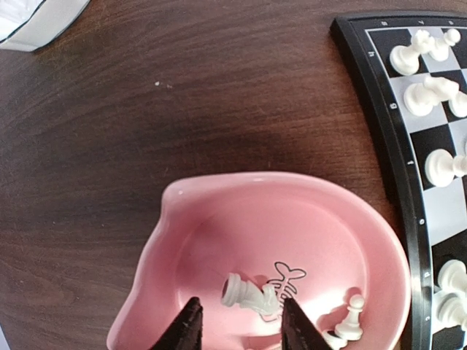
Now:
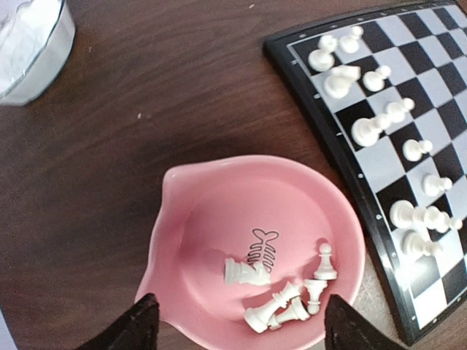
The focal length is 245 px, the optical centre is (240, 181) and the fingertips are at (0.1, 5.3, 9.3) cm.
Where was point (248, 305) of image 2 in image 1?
[248, 346]
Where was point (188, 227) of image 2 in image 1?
[192, 241]
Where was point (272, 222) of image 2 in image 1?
[301, 257]
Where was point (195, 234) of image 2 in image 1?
[199, 250]
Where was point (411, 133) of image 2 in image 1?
out of view
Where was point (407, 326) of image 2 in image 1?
out of view
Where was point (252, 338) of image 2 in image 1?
out of view
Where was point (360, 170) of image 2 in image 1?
[423, 215]
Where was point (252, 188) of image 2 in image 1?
[283, 210]
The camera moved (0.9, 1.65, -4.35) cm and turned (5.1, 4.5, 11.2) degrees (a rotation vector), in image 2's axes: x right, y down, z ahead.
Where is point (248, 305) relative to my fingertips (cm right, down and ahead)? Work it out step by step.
Same point in image 1: (248, 346)
Lens distortion: too large to triangulate
Depth by eye ≈ 15.6 cm
Right of the camera ≈ 0.6 cm
Down from the camera ≈ 8.6 cm
From the fingertips = (right, down, depth) - fingertips = (0.6, 8.6, 15.6) - (0.1, 5.3, 9.3) = (0.5, 3.3, 6.3) cm
Between the fingers? no
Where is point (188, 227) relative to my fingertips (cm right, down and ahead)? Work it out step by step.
Same point in image 1: (192, 241)
Lens distortion: small
Corrected for the turn = (192, 241) rotated by (-5.1, -4.5, -11.2) degrees = (186, 276)
Parallax in y = 276 - 227 = 49 px
Pixels from centre = 276 - 181 = 95 px
Depth = (focal length · move down - pixels from centre · move ahead) / parallax = (245 · 1.65 - 95 · (-4.35)) / 49 = (404.25 - (-413.25)) / 49 = 817.5 / 49 = 16.7 cm
Right of the camera = (x - centre x) · depth / focal length = (188 - 240) · 16.7 / 245 = -3.5 cm
Down from the camera = (y - centre y) · depth / focal length = (227 - 181) · 16.7 / 245 = 3.1 cm
From the fingertips = (right, down, depth) - fingertips = (-3.5, 3.1, 16.7) - (0.1, 5.3, 9.3) = (-3.6, -2.2, 7.4) cm
Between the fingers? no
